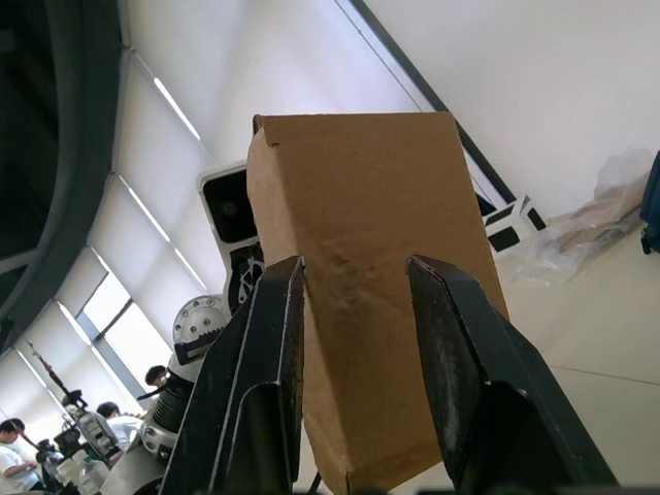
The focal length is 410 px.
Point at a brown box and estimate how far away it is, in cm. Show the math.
Location: (354, 193)
Edge pixels: (344, 115), (430, 466)
Apparent size = sqrt((430 - 344)^2 + (466 - 115)^2) = 361 px
Real size ≈ 9.8 cm
Distance = focal length * real size / apparent size = 410 * 9.8 / 361 = 11.1 cm
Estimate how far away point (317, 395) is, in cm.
10.8
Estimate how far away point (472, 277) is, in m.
0.076
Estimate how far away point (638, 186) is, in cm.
56.4
